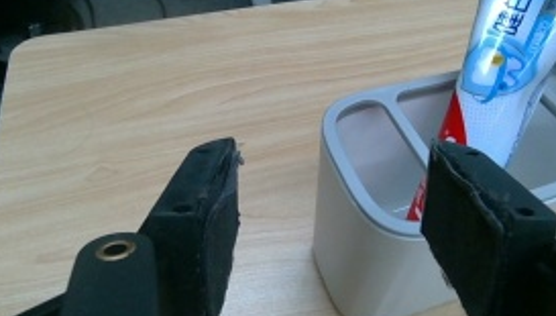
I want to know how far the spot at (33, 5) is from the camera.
About 134.5cm

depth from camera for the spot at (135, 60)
About 39.2cm

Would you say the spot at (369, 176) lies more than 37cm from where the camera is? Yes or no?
No

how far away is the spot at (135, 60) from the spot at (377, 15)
About 24.0cm

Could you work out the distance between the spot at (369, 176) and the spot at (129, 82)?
About 23.2cm

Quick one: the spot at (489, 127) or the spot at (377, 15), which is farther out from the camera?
The spot at (377, 15)

